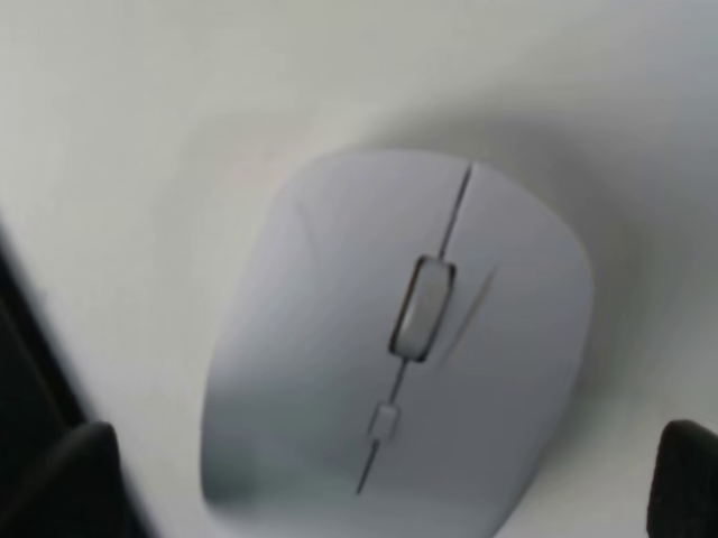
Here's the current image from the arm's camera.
Q1. Report the depth value at the spot at [565, 62]. I need it in inches.
A1. 4.4 in

Q2. Which would the camera see as farther away: the spot at [623, 167] or the spot at [52, 438]?
A2. the spot at [52, 438]

Q3. I need to know: is the mouse at [404, 337] nearer the camera than the spot at [57, 349] is?
A3. yes

Q4. Give the depth of the spot at [158, 108] relative to the camera. I need it in inches.
A4. 4.8 in

